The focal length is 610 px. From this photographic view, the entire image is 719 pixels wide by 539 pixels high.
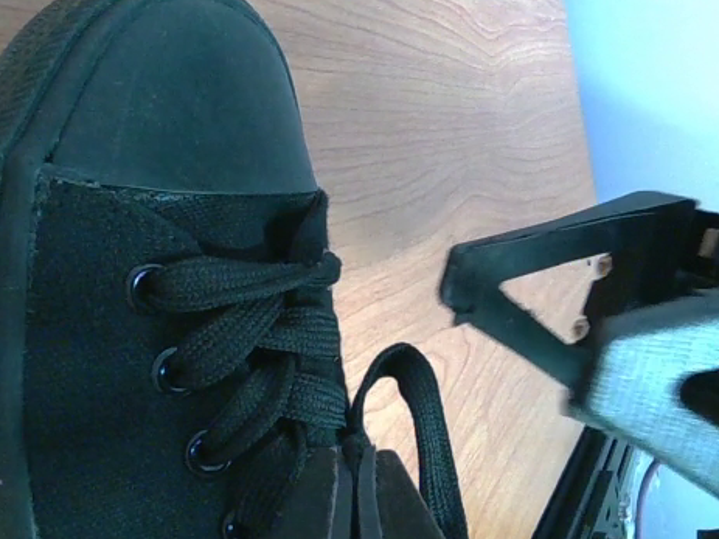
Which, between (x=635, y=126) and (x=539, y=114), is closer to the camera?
(x=539, y=114)

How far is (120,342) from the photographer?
0.106m

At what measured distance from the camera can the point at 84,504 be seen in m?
0.102

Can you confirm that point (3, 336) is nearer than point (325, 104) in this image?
Yes

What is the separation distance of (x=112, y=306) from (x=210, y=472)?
0.036m

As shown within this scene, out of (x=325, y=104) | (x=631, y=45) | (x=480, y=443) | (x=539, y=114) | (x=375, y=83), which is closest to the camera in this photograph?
(x=325, y=104)

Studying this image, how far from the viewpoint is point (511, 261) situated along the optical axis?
144 mm

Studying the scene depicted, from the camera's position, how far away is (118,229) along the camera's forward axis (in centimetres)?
10.6

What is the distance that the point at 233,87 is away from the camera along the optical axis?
5.01 inches

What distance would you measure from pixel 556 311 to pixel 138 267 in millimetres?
388

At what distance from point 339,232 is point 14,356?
142 mm

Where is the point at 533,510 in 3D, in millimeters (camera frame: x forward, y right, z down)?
(368, 105, 146)

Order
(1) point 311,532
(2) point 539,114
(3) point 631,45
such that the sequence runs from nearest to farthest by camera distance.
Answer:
(1) point 311,532 < (2) point 539,114 < (3) point 631,45

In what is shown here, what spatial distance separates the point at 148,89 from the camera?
4.47 inches

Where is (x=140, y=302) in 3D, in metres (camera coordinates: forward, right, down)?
(0.107, -0.039, 0.006)

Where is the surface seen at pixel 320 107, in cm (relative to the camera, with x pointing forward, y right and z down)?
(22.7, -1.5, -6.0)

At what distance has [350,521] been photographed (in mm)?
74

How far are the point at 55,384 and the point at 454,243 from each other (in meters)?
0.236

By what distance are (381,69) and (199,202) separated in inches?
6.82

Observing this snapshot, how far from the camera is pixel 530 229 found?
14.9 cm

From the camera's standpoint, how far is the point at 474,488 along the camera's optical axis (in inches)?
11.90

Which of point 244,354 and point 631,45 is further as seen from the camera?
point 631,45

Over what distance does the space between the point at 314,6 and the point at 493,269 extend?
14.1 cm
